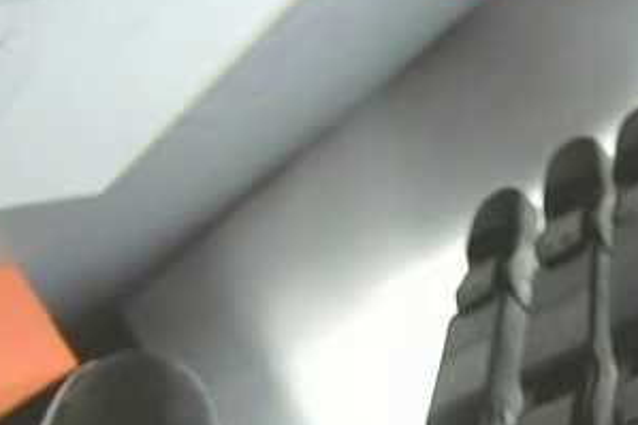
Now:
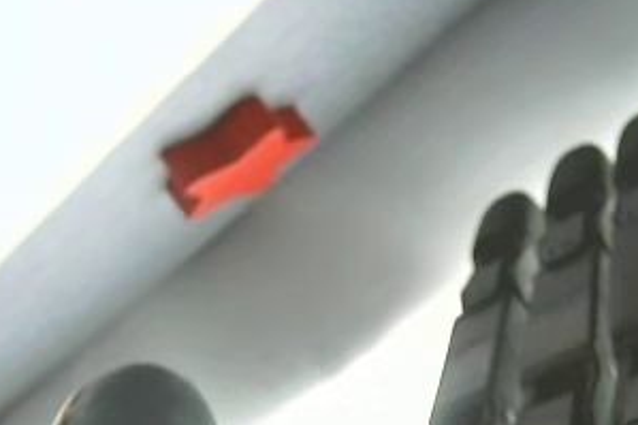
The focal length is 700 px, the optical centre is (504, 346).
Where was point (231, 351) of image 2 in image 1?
[436, 162]
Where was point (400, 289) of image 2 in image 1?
[607, 101]
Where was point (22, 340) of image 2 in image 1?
[270, 119]
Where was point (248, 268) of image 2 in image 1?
[461, 78]
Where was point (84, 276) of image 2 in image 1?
[335, 53]
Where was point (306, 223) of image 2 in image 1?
[522, 31]
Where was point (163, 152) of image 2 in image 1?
out of view
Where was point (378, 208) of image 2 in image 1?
[597, 14]
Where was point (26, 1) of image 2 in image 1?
out of view
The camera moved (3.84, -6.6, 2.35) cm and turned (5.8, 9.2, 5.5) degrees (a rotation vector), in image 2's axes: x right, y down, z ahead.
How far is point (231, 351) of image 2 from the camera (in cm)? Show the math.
Same point in image 1: (436, 162)
Lens distortion: small
Without the rotation = (436, 162) rotated by (-5.8, -9.2, -5.5) degrees = (308, 244)
Shift in y = 244 − 351 = -107 px
Pixels from centre = 244 − 346 = -102 px
Depth = (focal length × move down − pixels from centre × move ahead) ÷ shift = (700 × (-6.6) − (-102) × 2.35) ÷ (-107) = (-4620 − (-239.7)) ÷ (-107) = -4380.3 ÷ (-107) = 40.9 cm
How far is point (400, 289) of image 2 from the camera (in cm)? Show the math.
Same point in image 1: (607, 101)
Lens distortion: small
Without the rotation = (607, 101) rotated by (-5.8, -9.2, -5.5) degrees = (473, 177)
Shift in y = 177 − 289 = -112 px
Pixels from centre = 177 − 346 = -169 px
Depth = (focal length × move down − pixels from centre × move ahead) ÷ shift = (700 × (-6.6) − (-169) × 2.35) ÷ (-112) = (-4620 − (-397.15)) ÷ (-112) = -4222.85 ÷ (-112) = 37.7 cm
